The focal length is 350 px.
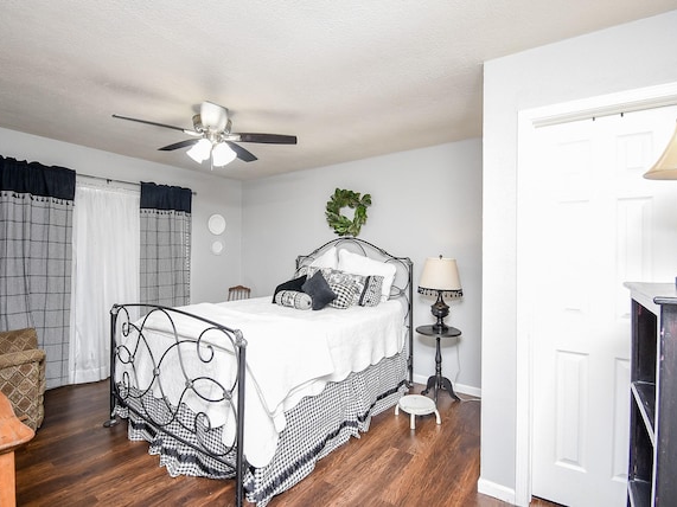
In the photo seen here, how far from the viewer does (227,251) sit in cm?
546

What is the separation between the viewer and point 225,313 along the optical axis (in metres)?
2.89

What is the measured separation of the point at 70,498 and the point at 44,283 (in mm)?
2381

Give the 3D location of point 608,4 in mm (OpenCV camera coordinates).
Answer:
(1250, -1155, 1639)

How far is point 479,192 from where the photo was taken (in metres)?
3.59

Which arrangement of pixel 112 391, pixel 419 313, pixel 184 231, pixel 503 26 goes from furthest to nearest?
pixel 184 231, pixel 419 313, pixel 112 391, pixel 503 26

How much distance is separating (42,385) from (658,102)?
4.50 metres

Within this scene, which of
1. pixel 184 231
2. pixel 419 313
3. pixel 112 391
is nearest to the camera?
pixel 112 391

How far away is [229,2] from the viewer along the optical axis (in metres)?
1.62

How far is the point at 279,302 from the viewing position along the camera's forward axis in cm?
357

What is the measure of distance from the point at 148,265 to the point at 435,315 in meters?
3.45

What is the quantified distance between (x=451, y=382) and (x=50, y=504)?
3.27 meters

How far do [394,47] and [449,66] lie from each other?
432 millimetres

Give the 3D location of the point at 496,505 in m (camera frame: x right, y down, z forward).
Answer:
(0.89, 1.42, 1.98)

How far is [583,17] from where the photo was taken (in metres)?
1.73

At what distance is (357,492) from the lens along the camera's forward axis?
2.08m

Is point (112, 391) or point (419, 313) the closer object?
point (112, 391)

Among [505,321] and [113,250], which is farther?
[113,250]

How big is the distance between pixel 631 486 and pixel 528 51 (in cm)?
221

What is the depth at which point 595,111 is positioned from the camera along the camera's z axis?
1.86 meters

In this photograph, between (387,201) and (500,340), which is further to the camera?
(387,201)

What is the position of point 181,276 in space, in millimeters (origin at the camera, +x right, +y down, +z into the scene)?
(-2096, 309, 4647)

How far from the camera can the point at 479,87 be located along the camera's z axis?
2.49 metres
